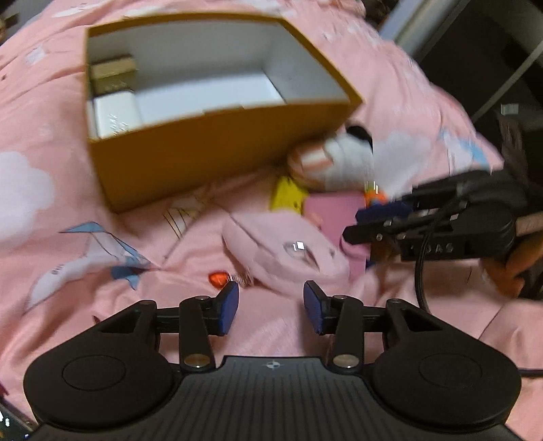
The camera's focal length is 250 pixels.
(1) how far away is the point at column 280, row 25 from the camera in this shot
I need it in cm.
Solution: About 31.7 centimeters from the camera.
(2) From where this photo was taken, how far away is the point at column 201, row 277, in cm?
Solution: It's about 23.7 centimeters away.
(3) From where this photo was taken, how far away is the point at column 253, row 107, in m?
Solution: That's 0.193 meters.
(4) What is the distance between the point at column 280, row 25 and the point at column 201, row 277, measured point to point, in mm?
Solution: The distance is about 396 millimeters.
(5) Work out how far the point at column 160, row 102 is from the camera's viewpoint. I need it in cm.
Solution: It's 30.0 centimeters away.
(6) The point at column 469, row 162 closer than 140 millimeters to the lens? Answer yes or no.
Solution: No
